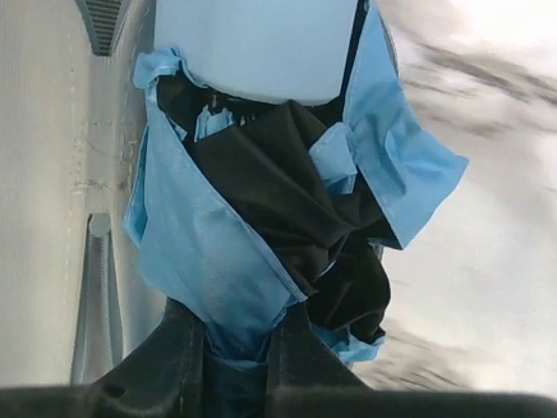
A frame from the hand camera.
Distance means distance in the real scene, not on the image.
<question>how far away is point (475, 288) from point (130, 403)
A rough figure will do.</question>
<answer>145 mm.</answer>
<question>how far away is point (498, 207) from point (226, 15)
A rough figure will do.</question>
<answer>113 mm.</answer>
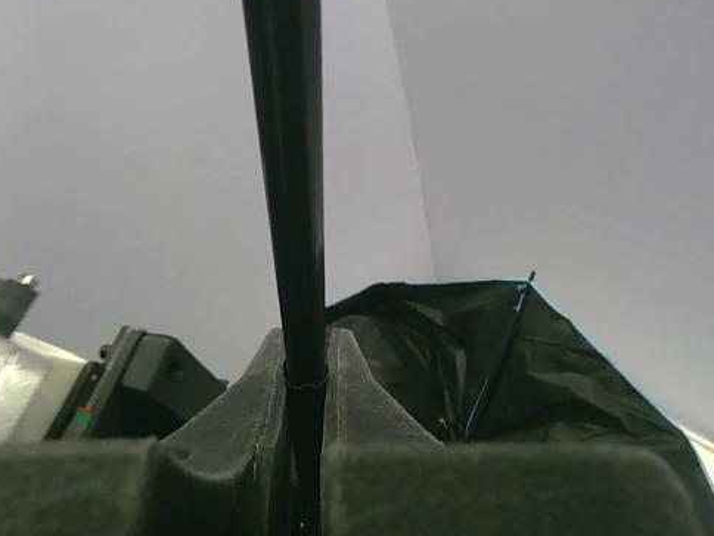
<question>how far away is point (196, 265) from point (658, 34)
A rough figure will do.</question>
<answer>556 mm.</answer>
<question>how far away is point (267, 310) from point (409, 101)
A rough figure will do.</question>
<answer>363 mm.</answer>
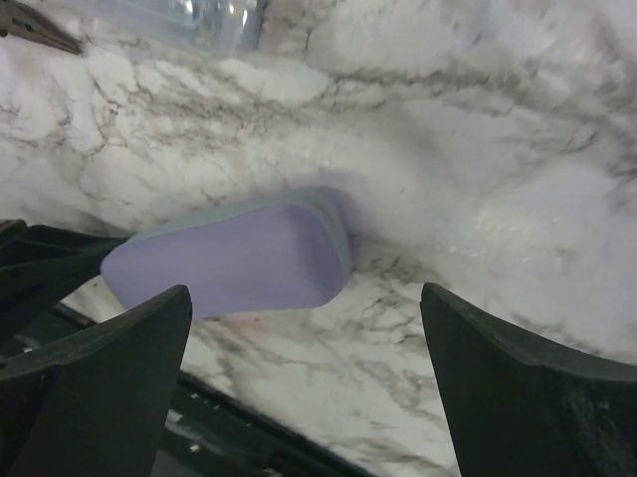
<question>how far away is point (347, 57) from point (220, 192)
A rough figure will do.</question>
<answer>128 mm.</answer>
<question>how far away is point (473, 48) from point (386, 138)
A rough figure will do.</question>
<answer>62 mm.</answer>
